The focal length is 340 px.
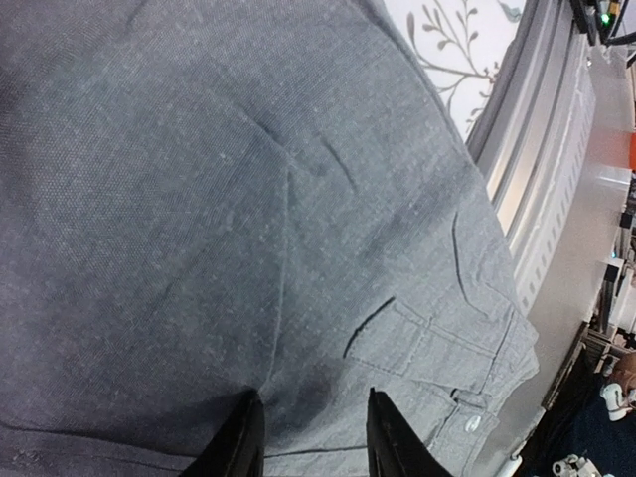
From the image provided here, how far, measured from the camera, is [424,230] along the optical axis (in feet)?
0.35

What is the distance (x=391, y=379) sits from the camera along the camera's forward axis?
117mm

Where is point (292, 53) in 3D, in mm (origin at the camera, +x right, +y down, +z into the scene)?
(-5, -43, 73)

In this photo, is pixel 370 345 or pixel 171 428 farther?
pixel 370 345

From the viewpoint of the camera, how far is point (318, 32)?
0.07m

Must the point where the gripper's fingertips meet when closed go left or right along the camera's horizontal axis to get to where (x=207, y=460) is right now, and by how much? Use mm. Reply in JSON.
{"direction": "left", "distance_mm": 23}

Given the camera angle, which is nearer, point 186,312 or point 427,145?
point 186,312

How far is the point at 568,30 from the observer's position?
17.2cm

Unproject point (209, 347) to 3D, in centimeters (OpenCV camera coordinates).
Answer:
(-2.7, 2.9, 8.1)

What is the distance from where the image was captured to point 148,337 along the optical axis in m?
0.07

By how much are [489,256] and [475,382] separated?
7.1 cm

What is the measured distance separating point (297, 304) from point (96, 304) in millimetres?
52

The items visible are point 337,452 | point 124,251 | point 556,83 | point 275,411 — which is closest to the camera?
point 124,251

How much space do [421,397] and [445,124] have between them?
11.1 centimetres

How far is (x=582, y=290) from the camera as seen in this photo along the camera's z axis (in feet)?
1.07

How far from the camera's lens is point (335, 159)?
8.5 centimetres

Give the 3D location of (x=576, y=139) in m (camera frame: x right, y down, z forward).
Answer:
(0.200, -0.072, 0.199)

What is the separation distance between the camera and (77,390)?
2.46 inches

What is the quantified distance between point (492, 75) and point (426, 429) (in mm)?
168

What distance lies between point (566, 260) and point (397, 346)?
226 millimetres

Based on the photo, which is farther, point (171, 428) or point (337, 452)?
point (337, 452)

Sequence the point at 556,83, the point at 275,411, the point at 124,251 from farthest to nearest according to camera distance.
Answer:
the point at 556,83, the point at 275,411, the point at 124,251

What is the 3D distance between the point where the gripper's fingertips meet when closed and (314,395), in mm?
8

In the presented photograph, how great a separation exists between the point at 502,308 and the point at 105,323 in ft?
0.55

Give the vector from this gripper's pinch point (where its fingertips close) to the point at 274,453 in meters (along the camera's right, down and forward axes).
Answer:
(-0.015, 0.025, 0.008)

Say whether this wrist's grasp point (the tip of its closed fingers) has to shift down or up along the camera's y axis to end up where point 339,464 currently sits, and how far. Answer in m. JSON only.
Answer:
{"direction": "down", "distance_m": 0.045}

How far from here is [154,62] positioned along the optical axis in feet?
0.19
